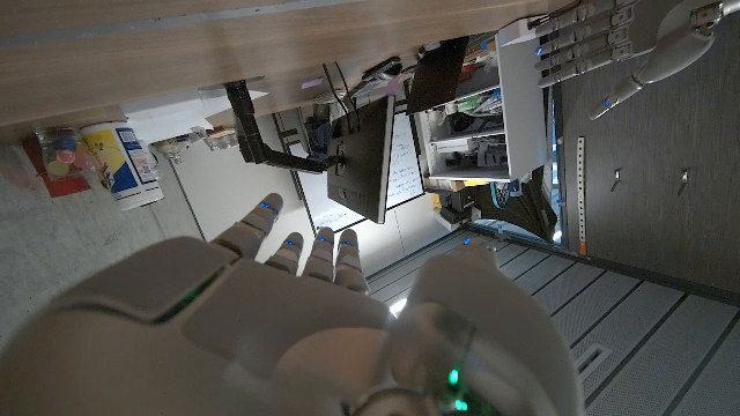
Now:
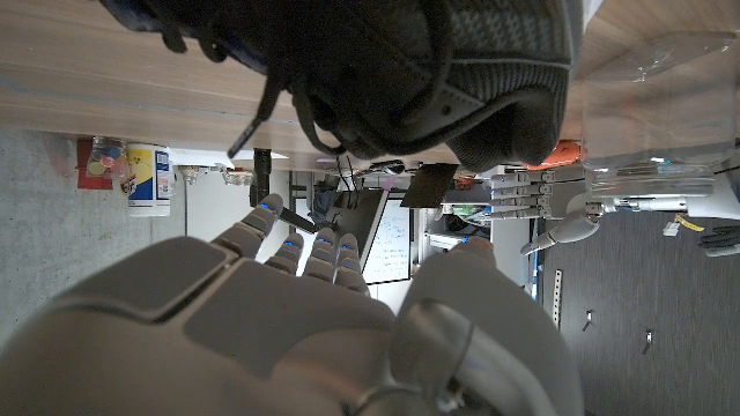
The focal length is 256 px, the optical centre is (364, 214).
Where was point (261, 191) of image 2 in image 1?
[251, 136]
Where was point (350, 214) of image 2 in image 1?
[355, 139]
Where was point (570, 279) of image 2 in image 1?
[594, 142]
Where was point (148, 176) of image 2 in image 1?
[121, 160]
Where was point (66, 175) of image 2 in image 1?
[31, 186]
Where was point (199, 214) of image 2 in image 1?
[200, 192]
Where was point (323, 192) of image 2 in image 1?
[315, 128]
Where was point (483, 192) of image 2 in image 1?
[488, 75]
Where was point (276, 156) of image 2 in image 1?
[254, 95]
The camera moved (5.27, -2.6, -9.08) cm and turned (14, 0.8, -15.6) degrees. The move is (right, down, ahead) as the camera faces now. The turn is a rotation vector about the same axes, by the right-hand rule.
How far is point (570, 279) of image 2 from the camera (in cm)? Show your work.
Match in image 1: (594, 142)
Lens distortion: small
Corrected for the turn = (594, 142) rotated by (-14, -0.8, 15.6) degrees = (588, 268)
Disparity in x = 588 - 570 = 18 px
Pixels from centre = 588 - 364 = 224 px
Depth = (focal length * move right - pixels from centre * move ahead) / disparity = (256 * 5.27 - 224 * (-9.08)) / 18 = (1349.12 - (-2033.92)) / 18 = 3383.04 / 18 = 187.9 cm
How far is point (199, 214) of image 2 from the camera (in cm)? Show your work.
Match in image 1: (200, 192)
Lens distortion: small
Corrected for the turn = (200, 192) rotated by (-14, -0.8, 15.6) degrees = (200, 210)
Disparity in y = 210 - 214 = -4 px, too small to triangulate
Depth ≈ 211.8 cm
